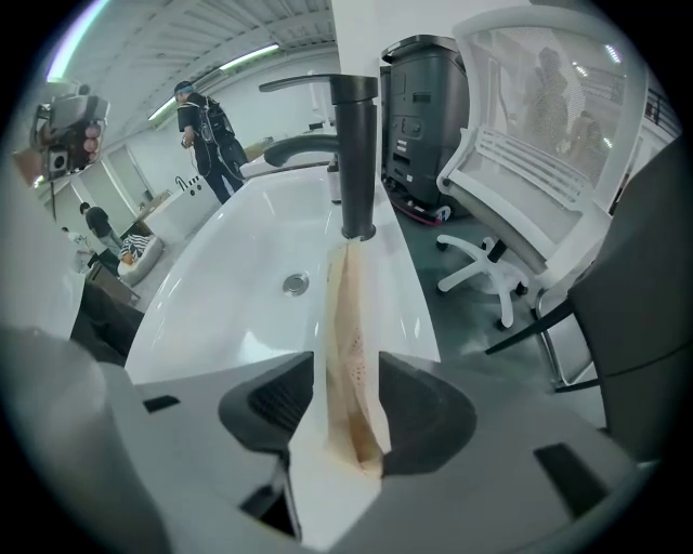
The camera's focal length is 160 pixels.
(1) what's the real distance the white sink counter at 407,291 to the spot at 473,243
Answer in a sentence. Not visible? Then just say "none".
Solution: It's about 95.7 cm.
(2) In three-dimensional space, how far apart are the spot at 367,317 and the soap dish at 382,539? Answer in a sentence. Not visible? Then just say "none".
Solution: none
(3) Does the gap between the lens and the black faucet exceed 23 cm? Not visible? Then just say "none".
Solution: no
